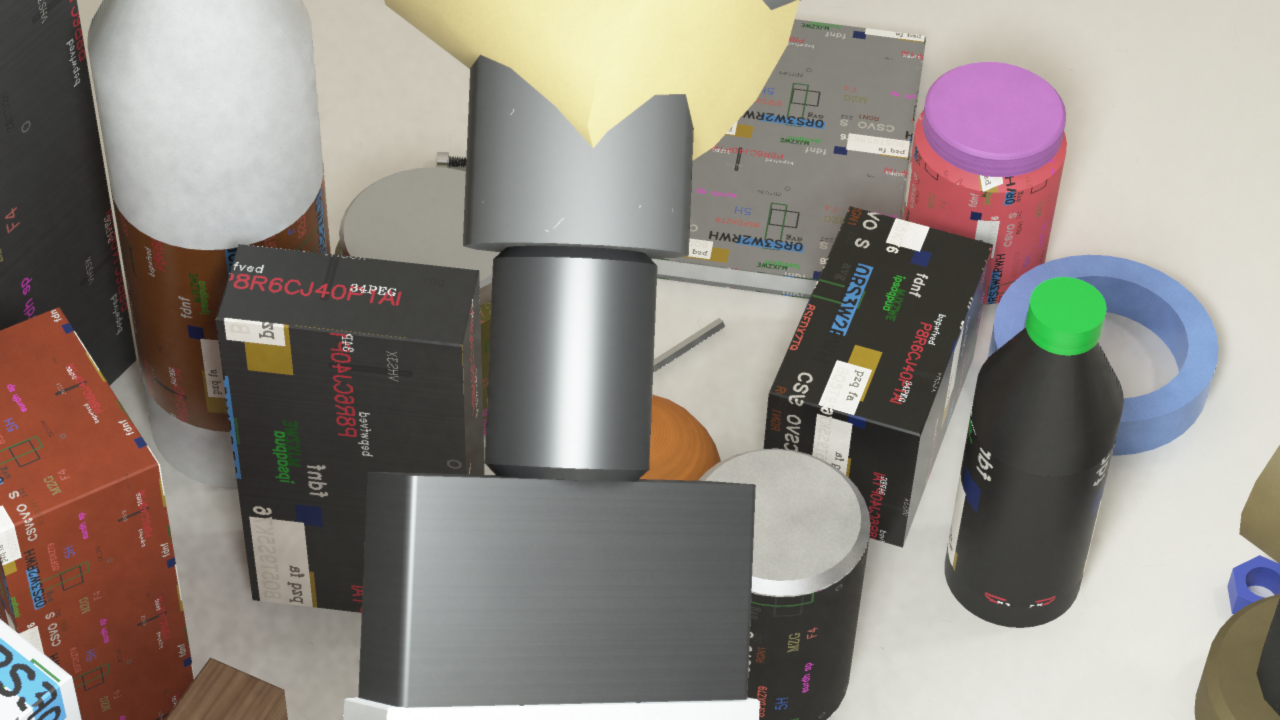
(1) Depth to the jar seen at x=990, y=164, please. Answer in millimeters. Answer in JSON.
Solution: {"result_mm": 1260}
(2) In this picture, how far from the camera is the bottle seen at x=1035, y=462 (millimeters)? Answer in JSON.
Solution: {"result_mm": 1126}
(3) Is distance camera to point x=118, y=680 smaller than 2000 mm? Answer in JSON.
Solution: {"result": true}
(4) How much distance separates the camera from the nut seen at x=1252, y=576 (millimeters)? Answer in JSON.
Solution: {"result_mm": 1221}
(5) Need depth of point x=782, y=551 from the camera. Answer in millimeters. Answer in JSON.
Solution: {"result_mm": 1095}
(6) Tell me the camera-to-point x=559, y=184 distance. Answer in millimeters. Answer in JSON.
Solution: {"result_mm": 683}
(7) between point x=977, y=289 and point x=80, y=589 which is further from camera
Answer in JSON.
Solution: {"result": "point x=977, y=289"}
